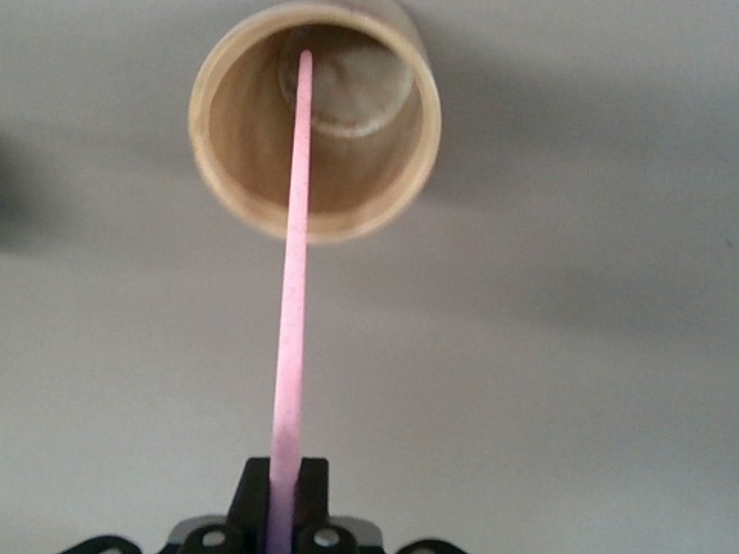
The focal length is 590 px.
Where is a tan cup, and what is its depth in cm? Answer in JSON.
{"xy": [377, 100], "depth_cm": 30.3}
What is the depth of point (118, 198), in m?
0.356
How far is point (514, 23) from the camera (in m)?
0.287
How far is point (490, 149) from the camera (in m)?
0.318
